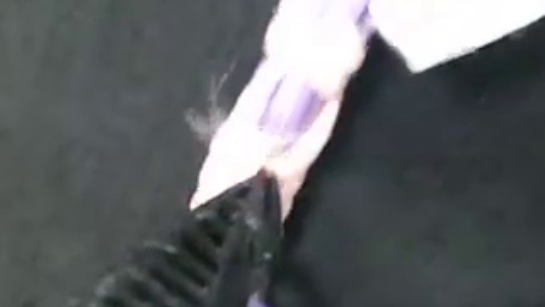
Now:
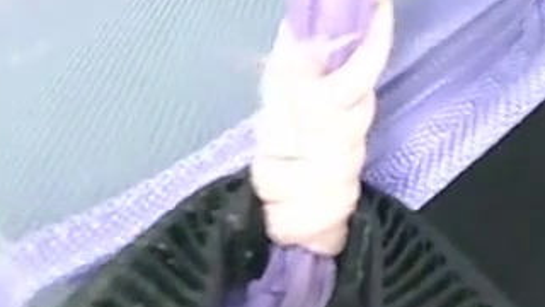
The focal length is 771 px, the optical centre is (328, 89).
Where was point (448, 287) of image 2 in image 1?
on the gripper
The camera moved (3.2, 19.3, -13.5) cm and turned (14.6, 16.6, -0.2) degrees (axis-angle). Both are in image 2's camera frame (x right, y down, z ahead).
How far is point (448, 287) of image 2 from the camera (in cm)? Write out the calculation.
Same point in image 1: it moves with the camera, so can't triangulate
Depth ≈ 10.5 cm
